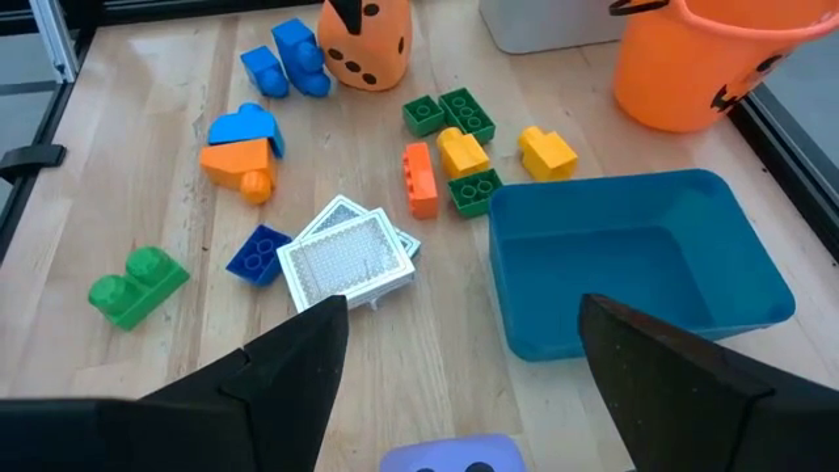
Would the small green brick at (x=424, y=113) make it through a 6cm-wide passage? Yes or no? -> Yes
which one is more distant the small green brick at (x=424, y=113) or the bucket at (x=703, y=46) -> small green brick
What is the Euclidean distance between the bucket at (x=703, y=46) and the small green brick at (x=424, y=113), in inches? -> 9.6
